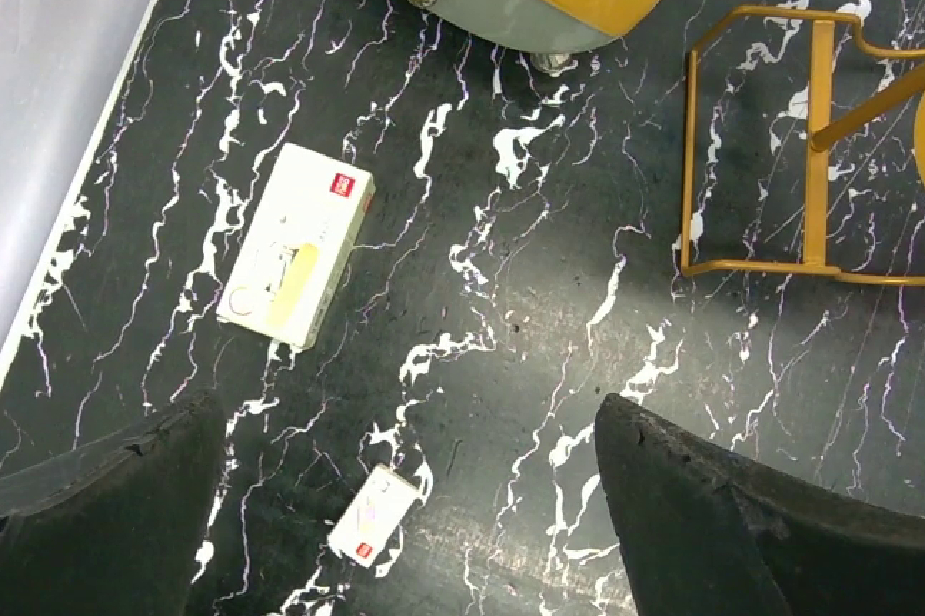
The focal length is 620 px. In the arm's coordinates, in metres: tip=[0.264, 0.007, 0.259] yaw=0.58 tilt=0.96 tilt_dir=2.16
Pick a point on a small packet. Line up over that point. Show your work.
Small packet: pixel (373, 513)
Where the gripper would land: (416, 394)
Error right in the picture ≈ -0.025 m
Error up in the picture ≈ -0.073 m
Picture right, in the arm's axes = (cos(yaw), sin(yaw)) = (cos(0.58), sin(0.58)) = (0.836, 0.548)
Picture up, in the arm's axes = (-sin(yaw), cos(yaw)) = (-0.548, 0.836)
Move = error right × picture right + error up × picture up = -0.025 × (0.836, 0.548) + (-0.073) × (-0.548, 0.836) = (0.019, -0.075) m
New position = tip + move = (0.264, 0.007) + (0.019, -0.075) = (0.283, -0.068) m
Distance to move = √(0.019² + (-0.075)²) = 0.077 m
Lined up before moving (within 0.02 m)? 0.077 ≥ 0.02, so no
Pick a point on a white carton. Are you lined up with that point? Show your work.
White carton: pixel (298, 245)
Where the gripper would land: (416, 394)
Error right in the picture ≈ -0.069 m
Error up in the picture ≈ 0.086 m
Picture right, in the arm's axes = (cos(yaw), sin(yaw)) = (cos(0.58), sin(0.58)) = (0.836, 0.548)
Picture up, in the arm's axes = (-sin(yaw), cos(yaw)) = (-0.548, 0.836)
Move = error right × picture right + error up × picture up = -0.069 × (0.836, 0.548) + 0.086 × (-0.548, 0.836) = (-0.105, 0.034) m
New position = tip + move = (0.264, 0.007) + (-0.105, 0.034) = (0.159, 0.041) m
Distance to move = √((-0.105)² + 0.034²) = 0.110 m
Lined up (within 0.02 m)? 0.110 ≥ 0.02, so no
